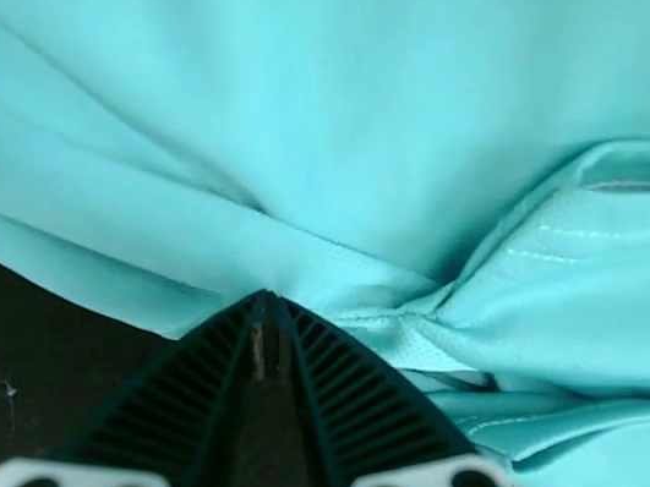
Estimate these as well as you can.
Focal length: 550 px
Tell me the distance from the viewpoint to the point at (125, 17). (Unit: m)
The estimated depth of the point at (125, 17) from the camera is 0.117 meters.
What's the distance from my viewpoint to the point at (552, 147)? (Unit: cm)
The camera sees the point at (552, 147) at a depth of 12.9 centimeters.
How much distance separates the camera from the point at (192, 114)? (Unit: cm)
The point at (192, 114) lies at roughly 12.6 centimeters from the camera.
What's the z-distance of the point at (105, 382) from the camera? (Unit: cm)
The depth of the point at (105, 382) is 17.0 centimeters.
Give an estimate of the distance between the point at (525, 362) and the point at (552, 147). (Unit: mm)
The straight-line distance between the point at (525, 362) and the point at (552, 147) is 53 millimeters.
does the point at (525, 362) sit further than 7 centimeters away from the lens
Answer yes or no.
yes
